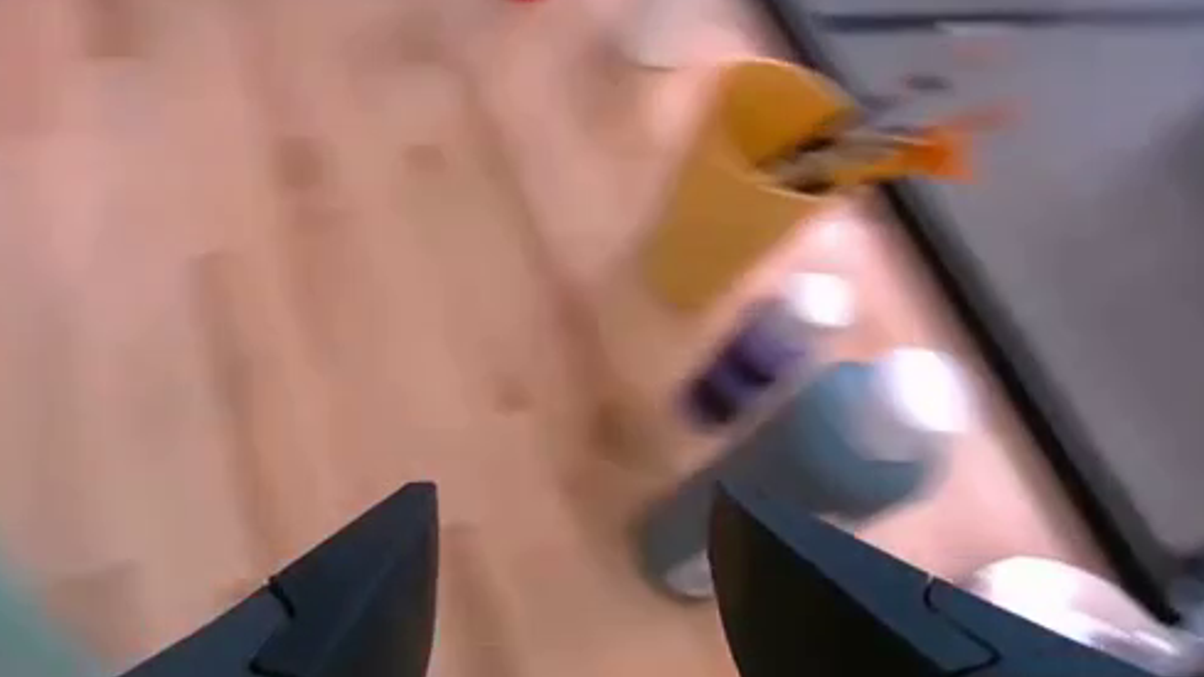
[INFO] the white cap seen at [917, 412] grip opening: 2.9 centimeters.
